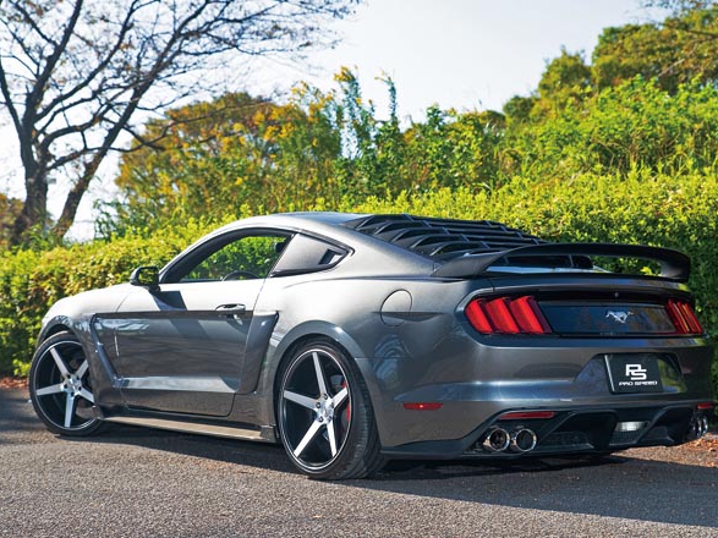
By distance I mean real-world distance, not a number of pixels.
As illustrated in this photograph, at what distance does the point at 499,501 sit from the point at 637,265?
123 inches

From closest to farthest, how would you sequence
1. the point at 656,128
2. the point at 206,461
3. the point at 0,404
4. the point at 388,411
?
the point at 388,411 < the point at 206,461 < the point at 0,404 < the point at 656,128

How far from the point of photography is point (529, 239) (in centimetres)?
666

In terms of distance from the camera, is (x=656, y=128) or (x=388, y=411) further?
(x=656, y=128)

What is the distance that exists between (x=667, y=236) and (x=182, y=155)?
33.1 feet

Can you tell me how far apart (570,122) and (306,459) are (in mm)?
8957

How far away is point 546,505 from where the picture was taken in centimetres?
524

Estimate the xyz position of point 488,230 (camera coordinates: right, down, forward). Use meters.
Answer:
(0.80, -0.24, 6.62)

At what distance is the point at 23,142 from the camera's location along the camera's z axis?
73.8ft

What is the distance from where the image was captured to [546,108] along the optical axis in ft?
95.9

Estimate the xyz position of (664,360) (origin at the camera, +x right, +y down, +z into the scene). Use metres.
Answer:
(1.60, 0.48, 5.62)

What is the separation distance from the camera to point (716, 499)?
546 centimetres

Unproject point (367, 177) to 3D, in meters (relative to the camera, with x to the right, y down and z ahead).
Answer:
(0.11, -1.19, 14.11)

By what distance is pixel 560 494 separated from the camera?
18.2 feet

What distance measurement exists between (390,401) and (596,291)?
1.19 meters

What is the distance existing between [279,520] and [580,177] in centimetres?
633

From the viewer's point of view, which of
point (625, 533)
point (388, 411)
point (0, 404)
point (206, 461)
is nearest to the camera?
point (625, 533)

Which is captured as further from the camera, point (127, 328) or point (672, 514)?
point (127, 328)

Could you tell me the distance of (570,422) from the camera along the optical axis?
17.2ft

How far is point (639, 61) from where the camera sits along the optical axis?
105 feet

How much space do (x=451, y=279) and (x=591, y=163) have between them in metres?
7.73

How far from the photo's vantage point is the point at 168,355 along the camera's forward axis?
6.85 m

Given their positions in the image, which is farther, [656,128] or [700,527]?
[656,128]
